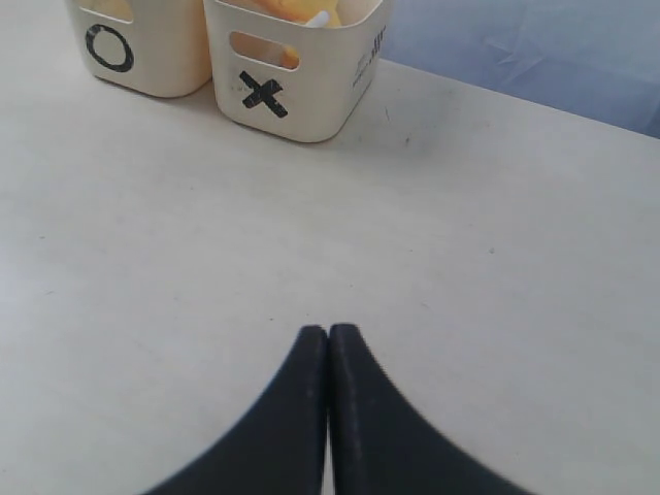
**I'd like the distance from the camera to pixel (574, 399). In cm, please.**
39.1 cm

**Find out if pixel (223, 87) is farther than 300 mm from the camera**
Yep

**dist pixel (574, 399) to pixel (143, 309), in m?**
0.342 m

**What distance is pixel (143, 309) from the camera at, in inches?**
16.1 in

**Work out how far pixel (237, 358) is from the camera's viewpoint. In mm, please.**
386 mm

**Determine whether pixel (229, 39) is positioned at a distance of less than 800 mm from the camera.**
Yep

